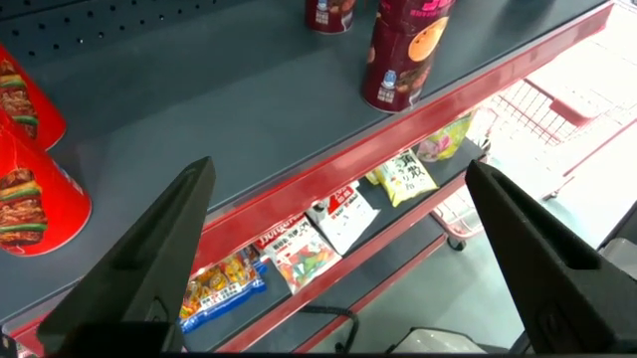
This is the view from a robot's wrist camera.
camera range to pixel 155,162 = 30cm
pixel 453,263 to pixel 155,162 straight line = 128cm
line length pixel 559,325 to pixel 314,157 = 25cm
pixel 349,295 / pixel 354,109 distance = 84cm
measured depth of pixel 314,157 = 31cm
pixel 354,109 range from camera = 35cm
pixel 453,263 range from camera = 132cm
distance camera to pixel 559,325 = 8cm
